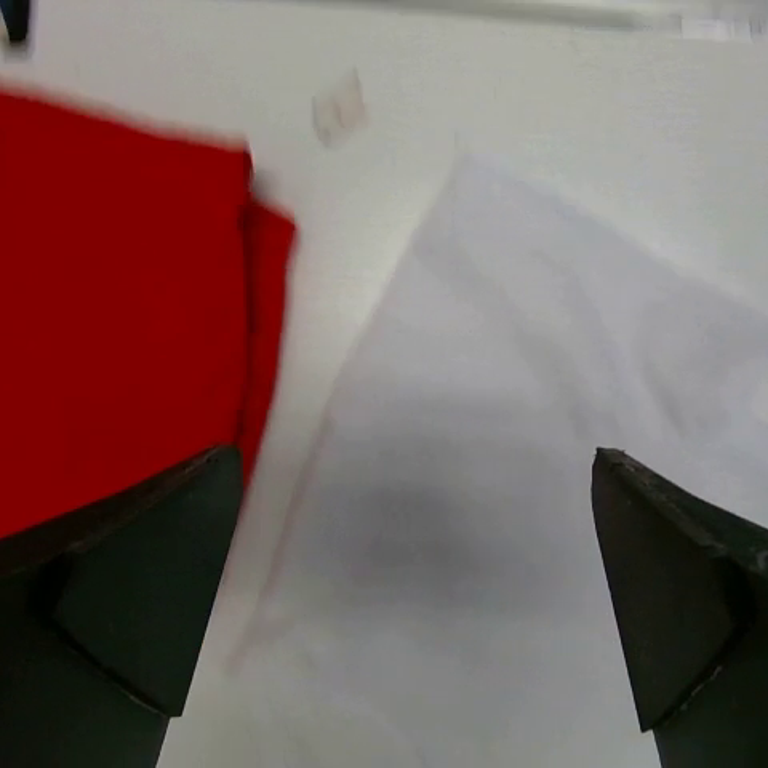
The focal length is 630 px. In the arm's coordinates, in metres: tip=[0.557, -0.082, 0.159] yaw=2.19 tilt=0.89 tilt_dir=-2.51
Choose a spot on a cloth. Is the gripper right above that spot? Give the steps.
Cloth: pixel (112, 280)
Where the gripper would land: (431, 428)
Error right in the picture ≈ -0.136 m
Error up in the picture ≈ 0.064 m
Picture right, in the arm's axes = (cos(yaw), sin(yaw)) = (cos(2.19), sin(2.19)) = (-0.580, 0.814)
Picture up, in the arm's axes = (-sin(yaw), cos(yaw)) = (-0.814, -0.580)
Move = error right × picture right + error up × picture up = -0.136 × (-0.580, 0.814) + 0.064 × (-0.814, -0.580) = (0.027, -0.148) m
Target = tip + move = (0.557, -0.082) + (0.027, -0.148) = (0.584, -0.230) m
Length of the move = √(0.027² + (-0.148)²) = 0.150 m
Lined up (within 0.02 m)? 0.150 ≥ 0.02, so no
